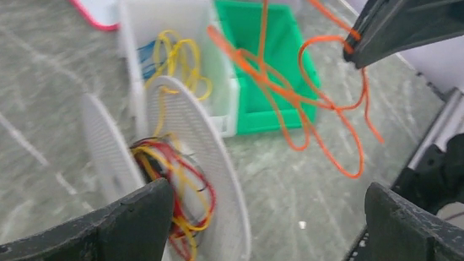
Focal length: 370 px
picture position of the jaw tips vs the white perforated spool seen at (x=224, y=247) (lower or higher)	higher
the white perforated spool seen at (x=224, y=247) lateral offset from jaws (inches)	left 1.8
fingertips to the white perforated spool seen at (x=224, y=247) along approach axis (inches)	2.0
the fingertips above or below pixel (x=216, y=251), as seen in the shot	above
